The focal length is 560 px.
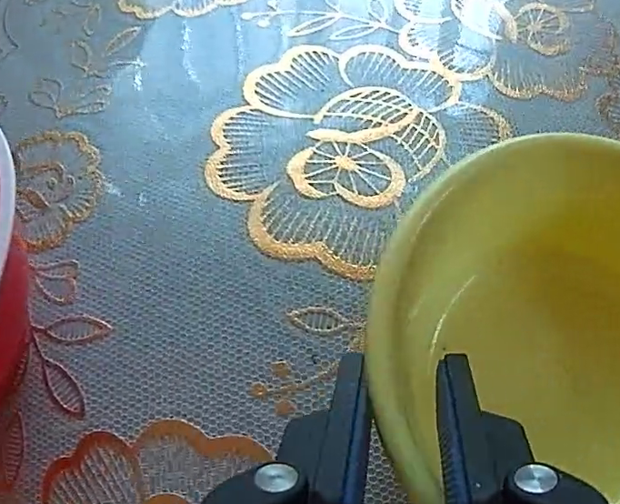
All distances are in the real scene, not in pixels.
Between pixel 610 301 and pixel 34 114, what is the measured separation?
0.229m

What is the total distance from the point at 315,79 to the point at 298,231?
7.0 cm

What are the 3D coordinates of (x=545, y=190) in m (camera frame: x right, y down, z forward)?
(0.064, -0.017, 0.142)

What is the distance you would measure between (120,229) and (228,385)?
0.067 m

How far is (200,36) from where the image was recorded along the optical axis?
231 mm

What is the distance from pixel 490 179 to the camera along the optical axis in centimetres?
13.4

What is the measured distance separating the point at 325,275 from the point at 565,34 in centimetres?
16.8

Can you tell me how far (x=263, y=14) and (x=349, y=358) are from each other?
0.594 feet

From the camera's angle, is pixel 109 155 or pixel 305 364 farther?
pixel 109 155

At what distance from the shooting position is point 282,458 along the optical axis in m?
0.091

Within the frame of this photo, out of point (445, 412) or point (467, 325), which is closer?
point (445, 412)

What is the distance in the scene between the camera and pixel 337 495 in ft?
0.262

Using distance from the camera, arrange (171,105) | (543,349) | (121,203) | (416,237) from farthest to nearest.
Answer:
(171,105) → (121,203) → (543,349) → (416,237)

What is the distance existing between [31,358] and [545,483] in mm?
152

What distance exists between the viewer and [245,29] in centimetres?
23.3

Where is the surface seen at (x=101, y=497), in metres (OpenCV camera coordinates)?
(-0.061, 0.069, 0.140)

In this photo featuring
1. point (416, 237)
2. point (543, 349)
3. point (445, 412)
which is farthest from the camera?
point (543, 349)

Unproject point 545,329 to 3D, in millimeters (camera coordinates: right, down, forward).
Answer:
(66, 23, 146)

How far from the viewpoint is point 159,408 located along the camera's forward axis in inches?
6.02

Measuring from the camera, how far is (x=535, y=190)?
142 mm

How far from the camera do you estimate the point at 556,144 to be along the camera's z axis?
0.439 feet

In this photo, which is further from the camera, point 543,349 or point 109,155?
point 109,155

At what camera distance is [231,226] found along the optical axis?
18.2 cm
